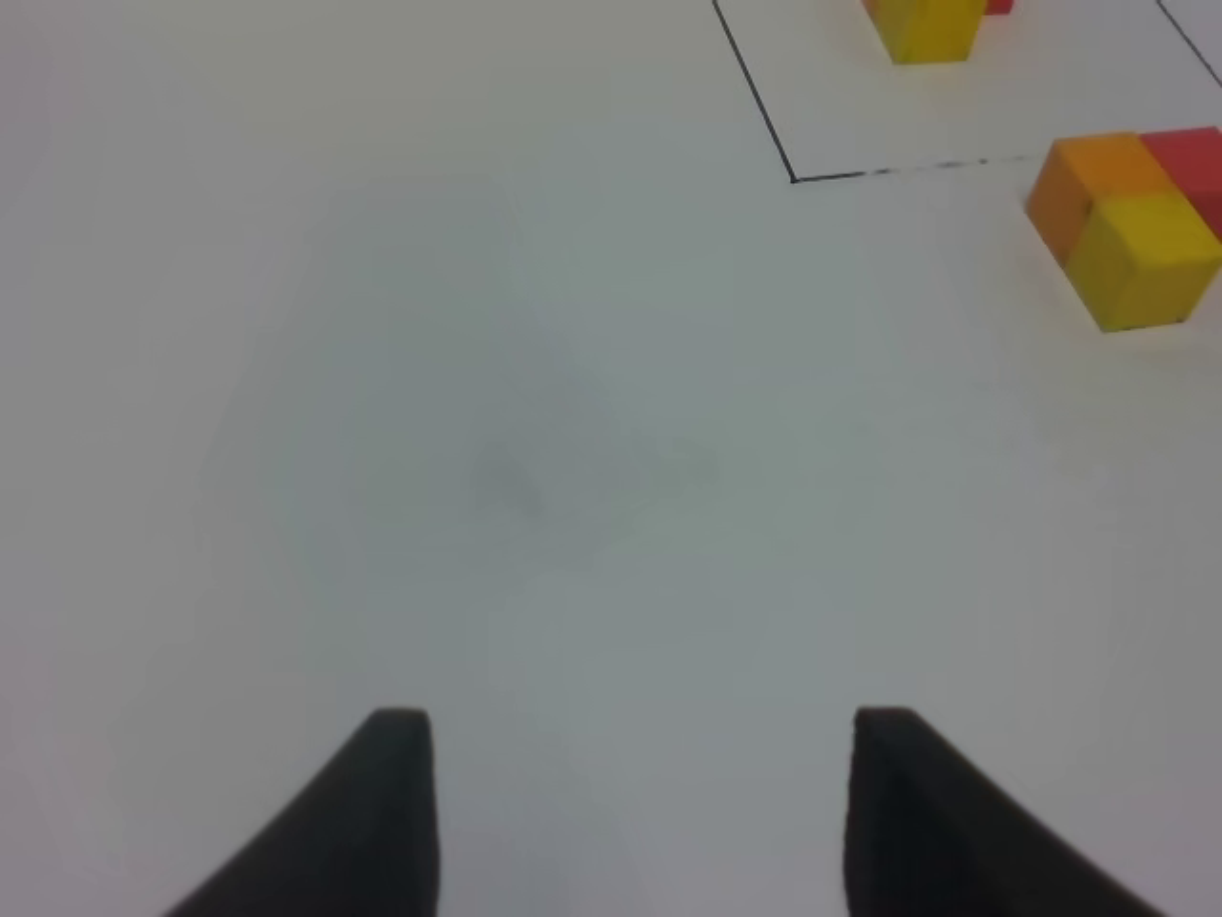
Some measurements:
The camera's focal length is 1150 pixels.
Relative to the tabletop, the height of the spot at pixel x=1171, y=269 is 0.035 m.
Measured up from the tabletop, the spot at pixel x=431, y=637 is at 0.000 m.
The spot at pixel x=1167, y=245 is 0.039 m above the tabletop.
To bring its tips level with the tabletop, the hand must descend 0.234 m.
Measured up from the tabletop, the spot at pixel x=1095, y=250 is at 0.021 m.
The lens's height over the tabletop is 0.351 m.
